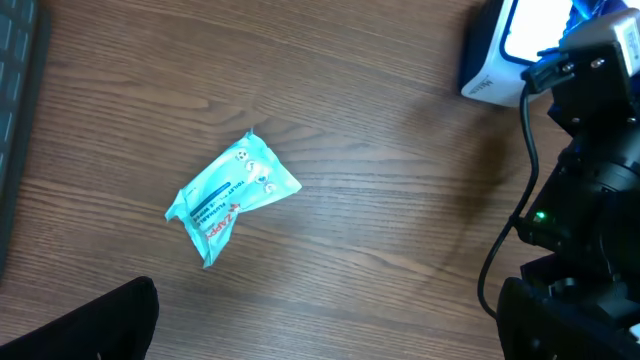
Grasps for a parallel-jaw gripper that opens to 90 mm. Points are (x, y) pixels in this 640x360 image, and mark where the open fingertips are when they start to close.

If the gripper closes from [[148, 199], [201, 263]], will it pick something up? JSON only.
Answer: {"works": false, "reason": "slips"}

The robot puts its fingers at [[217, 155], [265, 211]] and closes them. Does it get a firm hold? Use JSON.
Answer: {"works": true}

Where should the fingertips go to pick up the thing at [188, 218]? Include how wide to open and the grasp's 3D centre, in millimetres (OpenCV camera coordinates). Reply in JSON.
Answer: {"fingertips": [[200, 163], [252, 222]], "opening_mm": 83, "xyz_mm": [-100, 13, 343]}

